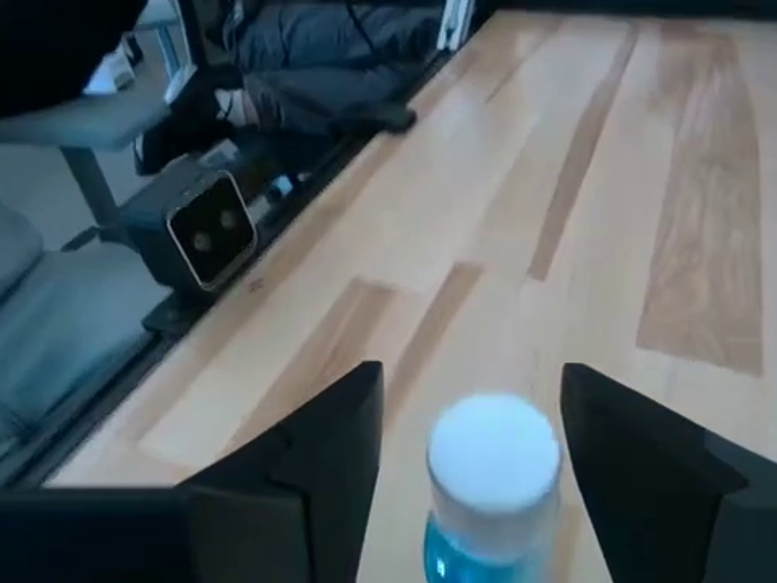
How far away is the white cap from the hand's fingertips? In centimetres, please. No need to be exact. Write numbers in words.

three centimetres

